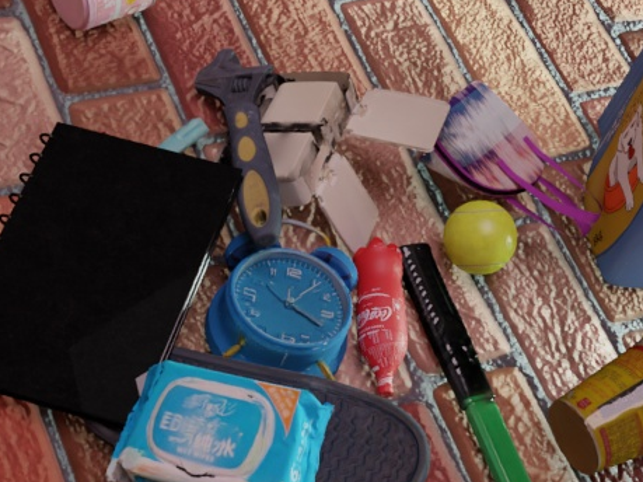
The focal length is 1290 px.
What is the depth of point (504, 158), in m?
1.139
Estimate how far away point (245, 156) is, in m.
1.076
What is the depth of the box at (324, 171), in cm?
112.5
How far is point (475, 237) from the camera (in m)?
1.099
